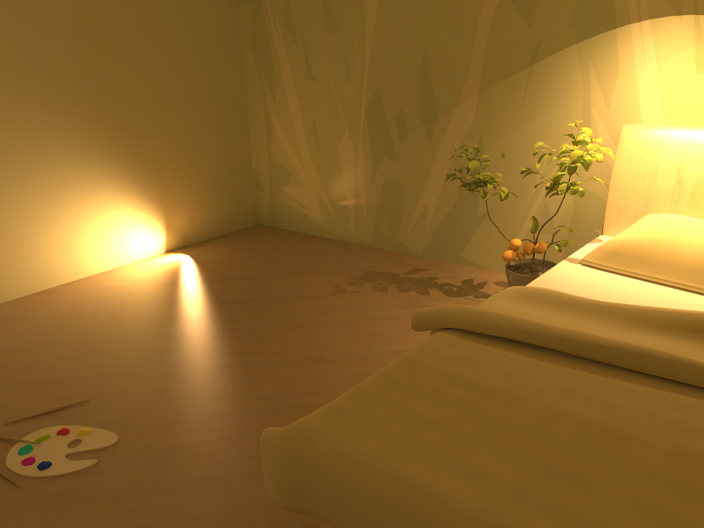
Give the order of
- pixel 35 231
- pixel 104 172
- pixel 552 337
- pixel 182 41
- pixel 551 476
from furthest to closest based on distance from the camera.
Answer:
pixel 182 41 > pixel 104 172 > pixel 35 231 > pixel 552 337 > pixel 551 476

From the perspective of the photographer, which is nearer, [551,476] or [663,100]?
[551,476]

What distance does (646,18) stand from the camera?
2.77m

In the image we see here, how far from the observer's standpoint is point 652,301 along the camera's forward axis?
2.19 meters

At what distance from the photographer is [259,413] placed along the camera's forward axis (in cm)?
233

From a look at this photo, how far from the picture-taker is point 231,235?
473cm

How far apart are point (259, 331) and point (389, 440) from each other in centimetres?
171

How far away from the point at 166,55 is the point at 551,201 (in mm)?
2699

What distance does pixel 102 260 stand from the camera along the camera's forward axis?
403 cm

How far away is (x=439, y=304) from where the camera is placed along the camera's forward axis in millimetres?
3239

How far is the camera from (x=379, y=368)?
8.57ft

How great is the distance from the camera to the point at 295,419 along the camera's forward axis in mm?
2278

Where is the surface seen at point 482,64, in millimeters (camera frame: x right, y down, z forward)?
(719, -1096, 3346)

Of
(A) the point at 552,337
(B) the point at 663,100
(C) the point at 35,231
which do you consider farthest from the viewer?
(C) the point at 35,231

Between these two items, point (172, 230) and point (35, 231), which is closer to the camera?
point (35, 231)

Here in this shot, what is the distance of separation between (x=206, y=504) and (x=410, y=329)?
138 centimetres

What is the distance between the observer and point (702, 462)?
1288mm

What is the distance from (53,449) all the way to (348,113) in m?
2.72

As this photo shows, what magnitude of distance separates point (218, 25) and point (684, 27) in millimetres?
3043

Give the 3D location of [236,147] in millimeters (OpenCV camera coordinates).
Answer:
(-889, -900, 4708)

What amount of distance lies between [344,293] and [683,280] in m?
1.75

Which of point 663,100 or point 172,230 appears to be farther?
point 172,230

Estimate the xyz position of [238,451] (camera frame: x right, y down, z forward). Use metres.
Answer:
(-0.39, 0.65, 2.11)
